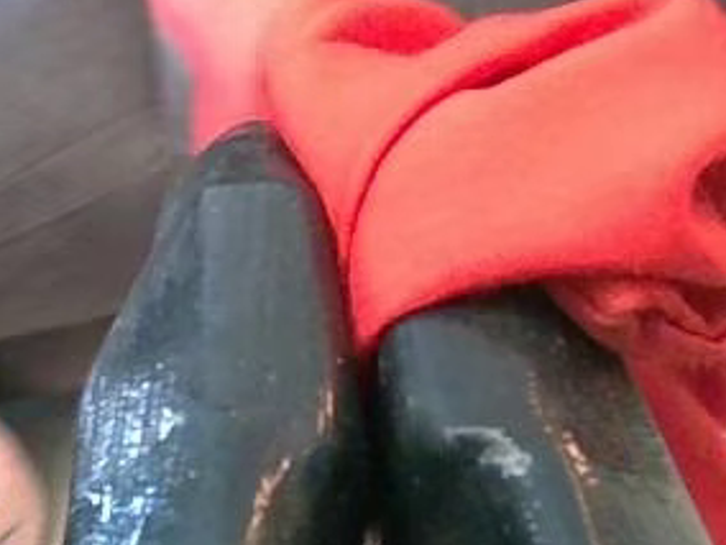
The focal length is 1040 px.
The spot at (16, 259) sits seven hundred fifty-seven millimetres from the camera.
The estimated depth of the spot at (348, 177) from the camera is sixty-eight millimetres.
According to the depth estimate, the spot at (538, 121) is sixty-six millimetres from the camera.
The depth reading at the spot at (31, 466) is nine hundred thirty-nine millimetres.
